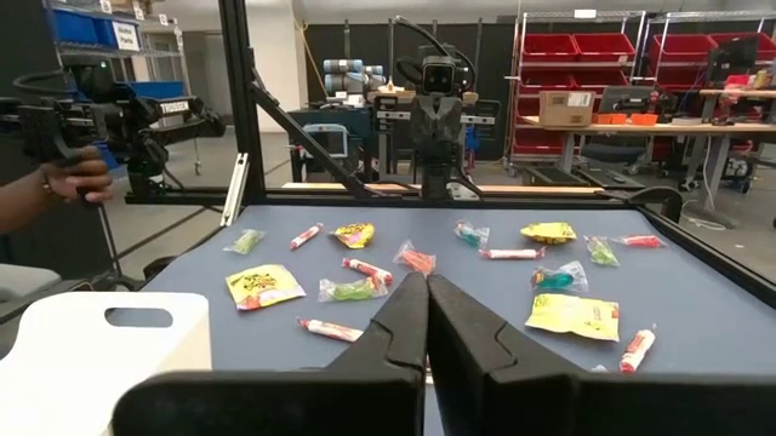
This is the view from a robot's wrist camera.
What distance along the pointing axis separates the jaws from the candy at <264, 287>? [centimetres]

Approximately 30.6 centimeters.

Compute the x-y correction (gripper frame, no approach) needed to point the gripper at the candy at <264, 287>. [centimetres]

Left 15.9 centimeters; down 17.9 centimeters.

